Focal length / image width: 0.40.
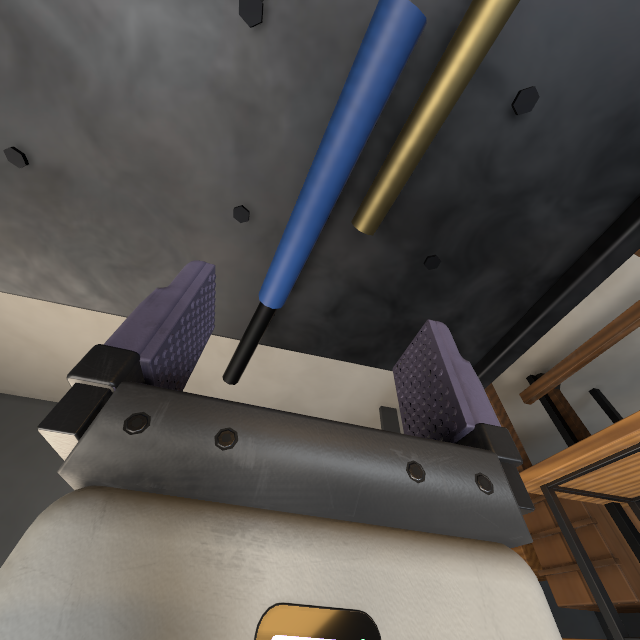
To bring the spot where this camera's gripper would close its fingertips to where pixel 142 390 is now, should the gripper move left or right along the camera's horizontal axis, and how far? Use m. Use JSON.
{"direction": "left", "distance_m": 0.037}

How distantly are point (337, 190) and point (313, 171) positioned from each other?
0.02 metres

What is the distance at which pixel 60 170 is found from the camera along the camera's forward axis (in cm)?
24.1

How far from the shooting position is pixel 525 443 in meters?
2.21

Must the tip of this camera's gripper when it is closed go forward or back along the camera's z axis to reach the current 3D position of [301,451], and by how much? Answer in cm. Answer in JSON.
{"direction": "back", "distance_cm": 7.1}

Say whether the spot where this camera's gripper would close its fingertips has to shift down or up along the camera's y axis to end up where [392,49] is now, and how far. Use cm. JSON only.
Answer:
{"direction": "up", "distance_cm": 15.8}

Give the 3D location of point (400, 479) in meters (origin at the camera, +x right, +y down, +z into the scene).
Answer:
(0.018, 0.035, 0.061)

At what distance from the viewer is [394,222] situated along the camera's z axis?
0.833 ft

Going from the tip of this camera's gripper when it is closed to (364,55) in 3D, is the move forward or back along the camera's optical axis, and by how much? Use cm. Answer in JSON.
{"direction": "forward", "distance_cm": 3.3}

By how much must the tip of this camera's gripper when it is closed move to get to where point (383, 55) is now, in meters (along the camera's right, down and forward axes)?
(0.039, -0.156, 0.030)

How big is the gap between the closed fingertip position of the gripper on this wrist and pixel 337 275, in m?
0.17

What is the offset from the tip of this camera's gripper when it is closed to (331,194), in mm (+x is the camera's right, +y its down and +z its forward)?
(11, -99, 84)

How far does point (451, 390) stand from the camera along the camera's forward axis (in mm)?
98

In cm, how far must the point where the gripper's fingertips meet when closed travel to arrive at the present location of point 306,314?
20.2

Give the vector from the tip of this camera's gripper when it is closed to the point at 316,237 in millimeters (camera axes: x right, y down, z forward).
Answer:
(-1, -75, 113)

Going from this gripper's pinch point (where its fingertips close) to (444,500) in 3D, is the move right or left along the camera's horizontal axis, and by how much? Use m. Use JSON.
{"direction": "right", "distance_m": 0.029}

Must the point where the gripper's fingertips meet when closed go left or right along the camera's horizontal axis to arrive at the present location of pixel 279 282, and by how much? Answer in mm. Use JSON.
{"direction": "left", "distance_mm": 38}

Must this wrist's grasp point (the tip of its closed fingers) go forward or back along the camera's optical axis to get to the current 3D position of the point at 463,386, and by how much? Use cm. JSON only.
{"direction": "back", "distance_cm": 3.4}

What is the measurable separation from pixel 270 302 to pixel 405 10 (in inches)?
8.86

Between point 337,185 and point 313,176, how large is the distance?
0.063 feet
